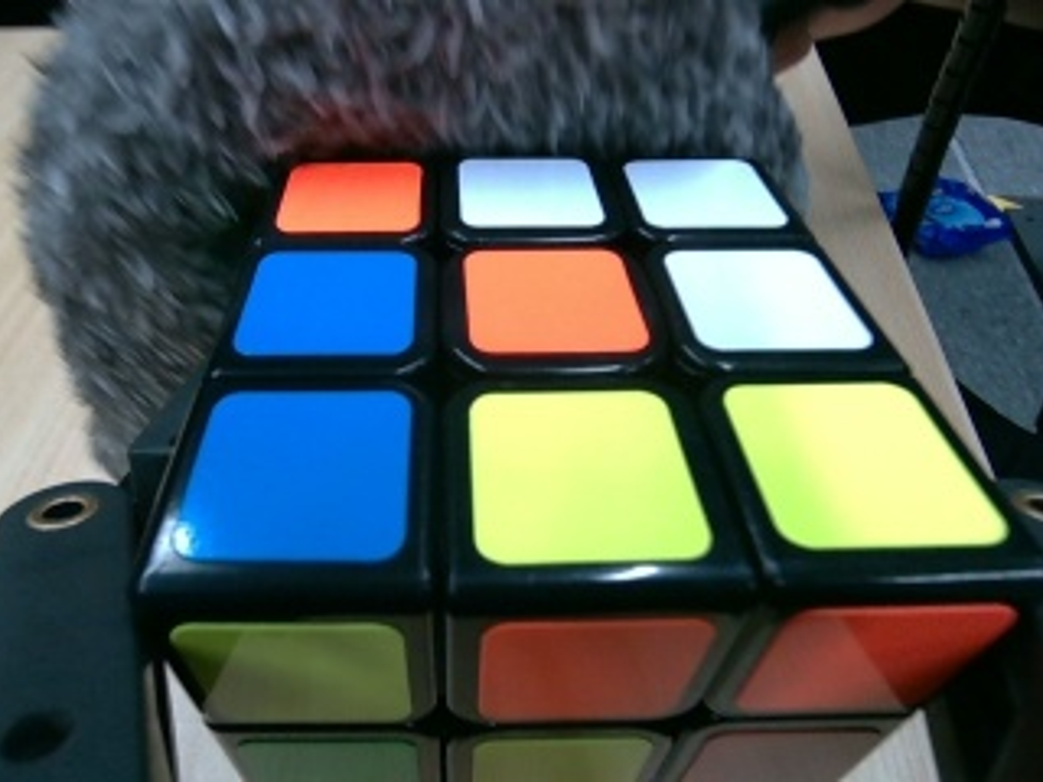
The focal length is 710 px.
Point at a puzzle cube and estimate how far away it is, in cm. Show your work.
Location: (585, 405)
Endpoints: (171, 469), (976, 469)
Apparent span = 976 - 171 = 805 px
Real span ≈ 7.3 cm
Distance from the camera = focal length * real span / apparent span = 710 * 7.3 / 805 = 6.4 cm
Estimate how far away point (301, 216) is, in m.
0.087
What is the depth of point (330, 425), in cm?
6.6
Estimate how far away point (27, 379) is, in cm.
25.5
